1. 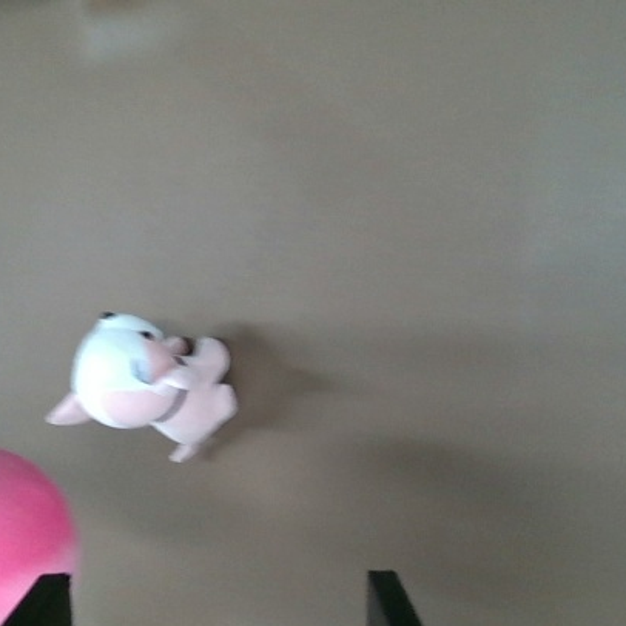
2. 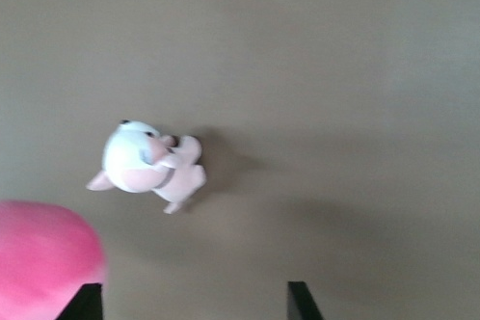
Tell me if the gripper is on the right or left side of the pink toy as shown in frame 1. right
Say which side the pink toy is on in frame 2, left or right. left
